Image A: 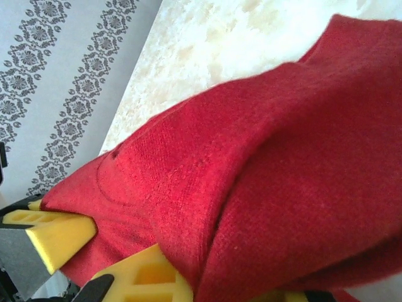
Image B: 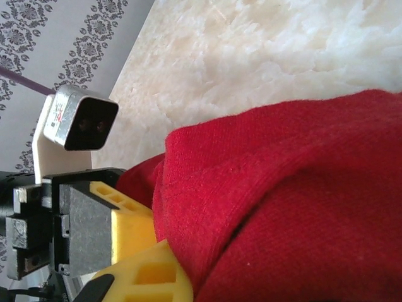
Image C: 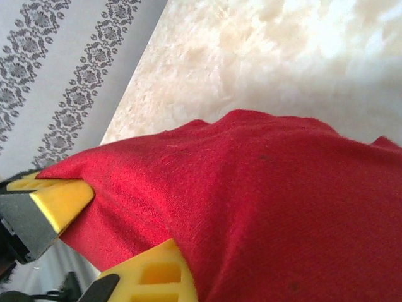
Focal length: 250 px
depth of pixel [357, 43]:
24.6 cm.
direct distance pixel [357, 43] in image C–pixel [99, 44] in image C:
56.3 cm.
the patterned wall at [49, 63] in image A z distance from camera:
57.2 cm.
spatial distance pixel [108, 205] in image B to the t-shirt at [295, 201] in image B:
12.1 cm.
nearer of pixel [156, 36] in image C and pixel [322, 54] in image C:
Pixel [322, 54] in image C.
